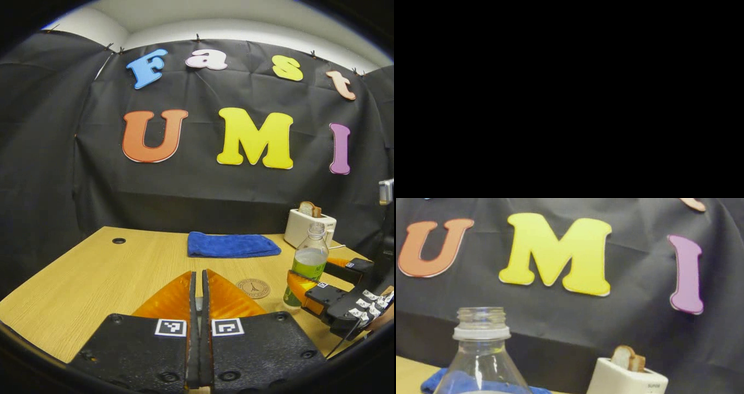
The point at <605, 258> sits 70.7 centimetres from the camera.
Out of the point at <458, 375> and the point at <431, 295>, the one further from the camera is the point at <431, 295>.
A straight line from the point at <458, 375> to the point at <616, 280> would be 63.9 centimetres long.
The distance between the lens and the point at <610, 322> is 65.3 centimetres.
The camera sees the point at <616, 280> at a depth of 68.6 centimetres.
